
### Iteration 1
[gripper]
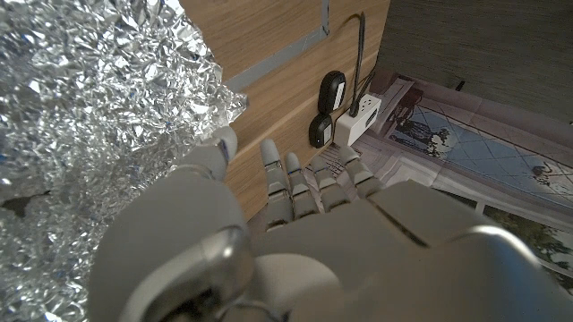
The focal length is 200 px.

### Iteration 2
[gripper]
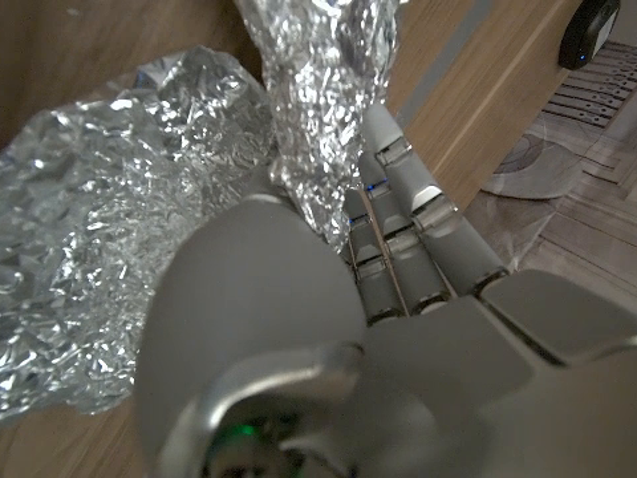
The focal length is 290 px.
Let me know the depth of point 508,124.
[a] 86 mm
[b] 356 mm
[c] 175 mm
b

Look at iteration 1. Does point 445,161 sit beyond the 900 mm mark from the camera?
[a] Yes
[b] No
b

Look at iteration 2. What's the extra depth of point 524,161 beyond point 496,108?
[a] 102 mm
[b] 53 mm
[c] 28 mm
a

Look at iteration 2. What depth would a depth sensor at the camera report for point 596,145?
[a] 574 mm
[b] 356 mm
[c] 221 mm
b

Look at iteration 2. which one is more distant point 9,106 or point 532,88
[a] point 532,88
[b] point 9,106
a

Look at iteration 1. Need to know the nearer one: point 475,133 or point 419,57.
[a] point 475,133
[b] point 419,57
a

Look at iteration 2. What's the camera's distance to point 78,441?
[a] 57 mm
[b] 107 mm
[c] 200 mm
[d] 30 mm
c

